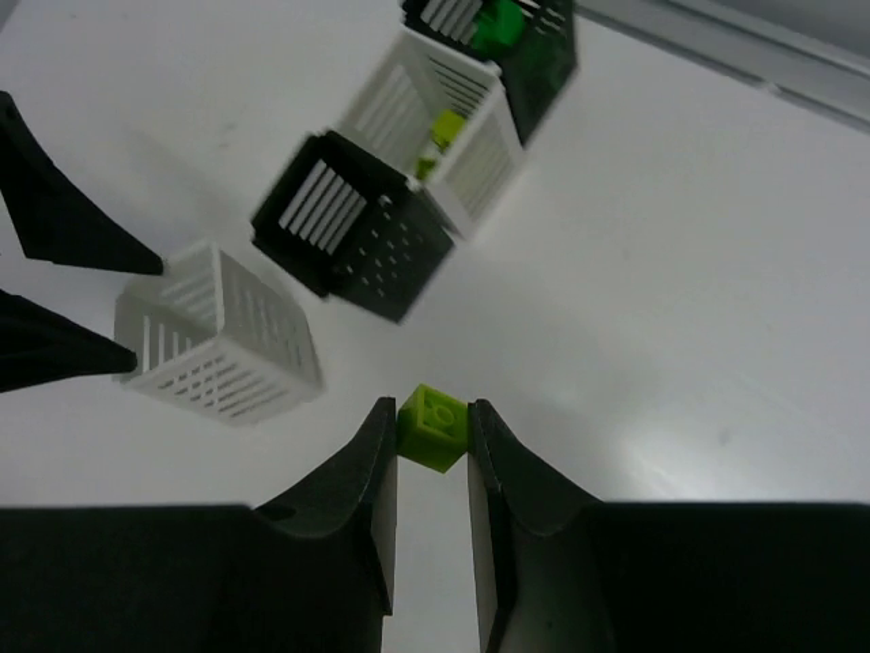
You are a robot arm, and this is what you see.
What's the distance between the black container at pixel <343, 223> and the lime-green studded plastic brick at pixel <432, 418>, in metres?
0.298
What's the grasp width for the black container at pixel <343, 223>, in metres?
0.084
In the real world, how long is the black container at pixel <343, 223>, in metres?
0.120
How wide is the white container at pixel <222, 343>, so I know how far to open the claw, in metres?
0.100
camera to the white container at pixel <222, 343> distance pls
I need it in metres.
0.313
